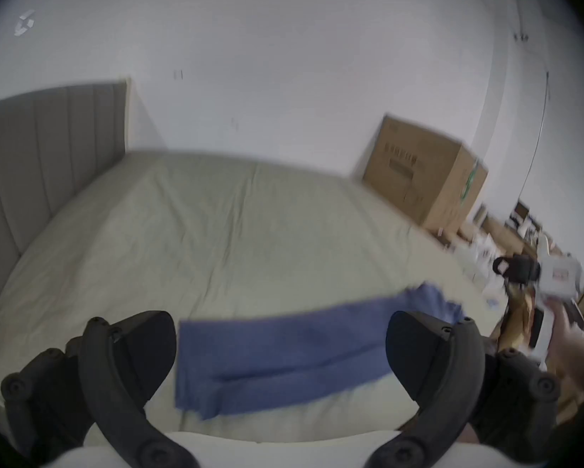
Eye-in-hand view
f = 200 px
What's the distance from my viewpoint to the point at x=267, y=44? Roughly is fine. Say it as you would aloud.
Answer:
sixty-eight centimetres
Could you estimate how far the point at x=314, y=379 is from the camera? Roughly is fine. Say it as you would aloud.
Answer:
twenty-six centimetres
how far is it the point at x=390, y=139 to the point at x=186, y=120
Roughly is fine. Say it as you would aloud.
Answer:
one hundred twenty-two centimetres
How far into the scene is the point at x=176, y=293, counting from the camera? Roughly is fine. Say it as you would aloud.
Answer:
thirty-one centimetres
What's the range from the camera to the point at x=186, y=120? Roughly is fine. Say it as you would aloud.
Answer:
eighty-two centimetres
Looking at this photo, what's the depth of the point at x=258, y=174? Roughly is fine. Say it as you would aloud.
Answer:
eighty-seven centimetres
